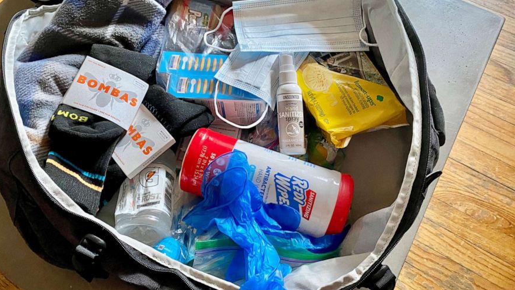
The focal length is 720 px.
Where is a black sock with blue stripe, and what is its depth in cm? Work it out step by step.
Pixel: (81, 154)
Endpoints: (79, 109), (86, 211)
Apparent size = √((86 - 79)² + (211 - 109)²) = 102 px
Real size ≈ 12.1 cm
Depth = focal length · real size / apparent size = 720 · 12.1 / 102 = 85.4 cm
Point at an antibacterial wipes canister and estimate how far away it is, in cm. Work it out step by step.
Pixel: (276, 181)
Endpoints: (188, 147), (349, 208)
Apparent size = √((349 - 188)² + (208 - 147)²) = 172 px
Real size ≈ 20.6 cm
Depth = focal length · real size / apparent size = 720 · 20.6 / 172 = 86.2 cm
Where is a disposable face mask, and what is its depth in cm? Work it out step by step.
Pixel: (300, 23)
Endpoints: (205, 33), (364, 19)
Apparent size = √((364 - 205)² + (33 - 19)²) = 160 px
Real size ≈ 21.3 cm
Depth = focal length · real size / apparent size = 720 · 21.3 / 160 = 95.8 cm
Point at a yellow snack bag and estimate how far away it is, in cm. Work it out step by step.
Pixel: (348, 98)
Endpoints: (296, 73), (406, 124)
Apparent size = √((406 - 296)² + (124 - 73)²) = 121 px
Real size ≈ 15.2 cm
Depth = focal length · real size / apparent size = 720 · 15.2 / 121 = 90.4 cm
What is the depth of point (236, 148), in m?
0.881
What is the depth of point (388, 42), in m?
0.895
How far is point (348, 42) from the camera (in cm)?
94.1
